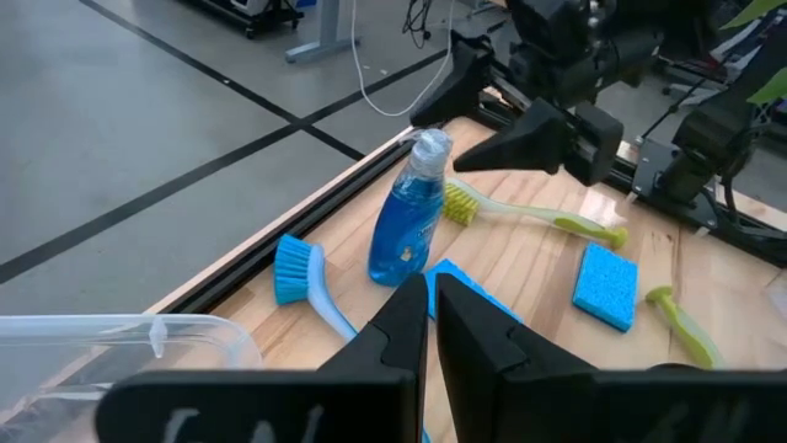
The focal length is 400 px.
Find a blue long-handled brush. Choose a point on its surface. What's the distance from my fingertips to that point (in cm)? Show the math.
Where the fingertips would meet: at (433, 295), depth: about 11.0 cm
Blue long-handled brush: at (299, 262), depth: about 36.9 cm
Ahead = object depth - fingertip depth = 36.9 - 11.0 = 25.9 cm
Right of the fingertips: about -10.0 cm
Down from the fingertips: about 1.6 cm
Total distance = sqrt(ahead^2 + right^2 + down^2) = sqrt(25.9^2 + (-10.0)^2 + 1.6^2) = 27.8 cm
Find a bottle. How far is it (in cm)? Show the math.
Position in the image: (413, 202)
Edge pixels: (386, 200), (438, 214)
Apparent span = sqrt((438 - 386)^2 + (214 - 200)^2) = 54 px
Real span: about 5.0 cm
Depth = focal length * real span / apparent span = 400 * 5.0 / 54 = 37.0 cm
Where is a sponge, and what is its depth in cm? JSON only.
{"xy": [605, 291], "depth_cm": 44.5}
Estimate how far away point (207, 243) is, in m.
1.439
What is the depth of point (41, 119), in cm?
172.6
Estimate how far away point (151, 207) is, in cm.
150.7
